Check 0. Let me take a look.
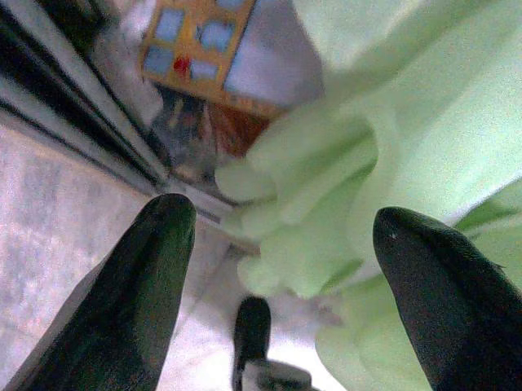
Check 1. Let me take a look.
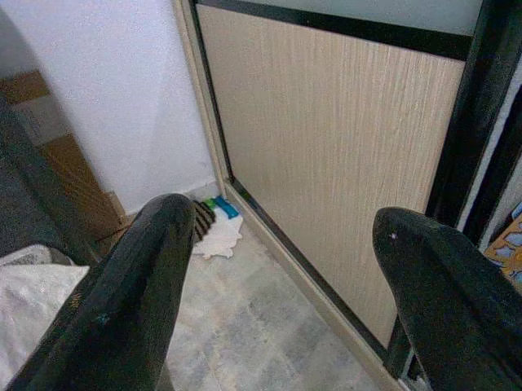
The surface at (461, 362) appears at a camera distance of 65 mm.
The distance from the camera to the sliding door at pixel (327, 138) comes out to 523 mm.
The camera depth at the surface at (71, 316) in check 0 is 58 mm.
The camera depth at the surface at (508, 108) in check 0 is 98 mm.
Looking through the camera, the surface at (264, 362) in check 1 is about 710 mm away.
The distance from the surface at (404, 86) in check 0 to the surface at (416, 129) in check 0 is 16 mm.
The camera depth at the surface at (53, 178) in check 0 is 639 mm.
